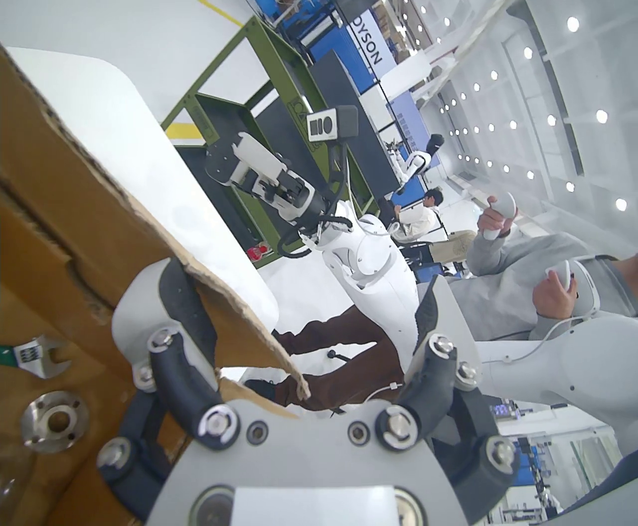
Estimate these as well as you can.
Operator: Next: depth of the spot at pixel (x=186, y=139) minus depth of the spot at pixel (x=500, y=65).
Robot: -271.5 cm
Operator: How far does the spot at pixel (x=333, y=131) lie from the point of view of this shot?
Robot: 27.6 cm
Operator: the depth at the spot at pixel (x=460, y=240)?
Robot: 264.9 cm
